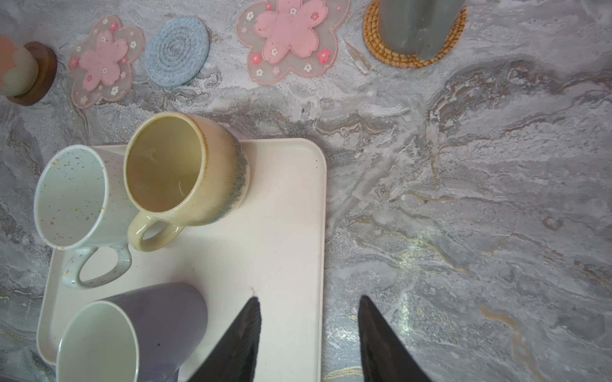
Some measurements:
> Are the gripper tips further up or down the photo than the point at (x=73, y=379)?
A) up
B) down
A)
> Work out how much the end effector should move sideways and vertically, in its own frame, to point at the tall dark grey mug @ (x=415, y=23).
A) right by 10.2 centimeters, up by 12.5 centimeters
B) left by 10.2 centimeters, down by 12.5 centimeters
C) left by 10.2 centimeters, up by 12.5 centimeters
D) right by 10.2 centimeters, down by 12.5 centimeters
A)
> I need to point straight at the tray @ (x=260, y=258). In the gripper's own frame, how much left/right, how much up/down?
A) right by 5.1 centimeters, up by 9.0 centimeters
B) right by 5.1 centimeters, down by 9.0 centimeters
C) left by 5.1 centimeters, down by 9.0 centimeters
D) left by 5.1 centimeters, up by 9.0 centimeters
C)
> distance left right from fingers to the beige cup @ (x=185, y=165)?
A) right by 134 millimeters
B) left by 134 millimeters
B)
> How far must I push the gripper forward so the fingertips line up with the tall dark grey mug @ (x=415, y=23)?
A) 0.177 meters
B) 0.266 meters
A)
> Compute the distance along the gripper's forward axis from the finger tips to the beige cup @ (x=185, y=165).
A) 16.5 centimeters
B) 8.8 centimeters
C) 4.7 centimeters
A)
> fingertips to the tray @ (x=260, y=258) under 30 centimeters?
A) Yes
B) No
A)
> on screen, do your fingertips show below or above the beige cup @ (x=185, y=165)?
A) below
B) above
A)
